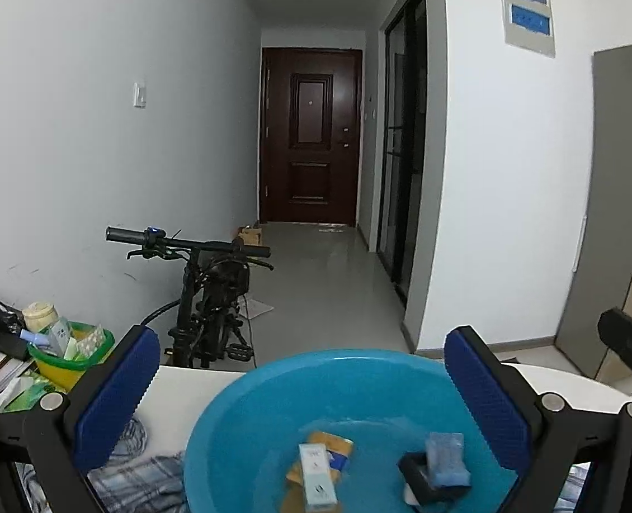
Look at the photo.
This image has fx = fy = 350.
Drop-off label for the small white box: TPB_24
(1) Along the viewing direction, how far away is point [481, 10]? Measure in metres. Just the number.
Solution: 1.137
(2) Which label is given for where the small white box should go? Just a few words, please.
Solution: TPB_24
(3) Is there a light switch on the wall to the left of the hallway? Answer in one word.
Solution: Yes
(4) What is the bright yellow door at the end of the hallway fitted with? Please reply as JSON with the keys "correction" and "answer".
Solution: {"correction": "The door at the end of the hallway is dark brown, not bright yellow.", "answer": "It has raised rectangular panels and a handle on the right side."}
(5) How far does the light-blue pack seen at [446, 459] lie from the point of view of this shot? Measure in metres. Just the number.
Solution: 0.308
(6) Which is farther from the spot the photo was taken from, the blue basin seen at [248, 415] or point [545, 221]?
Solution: point [545, 221]
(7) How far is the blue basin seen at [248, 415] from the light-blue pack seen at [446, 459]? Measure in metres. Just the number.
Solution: 0.224
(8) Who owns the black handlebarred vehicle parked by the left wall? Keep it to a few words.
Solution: Can't tell from the photo.
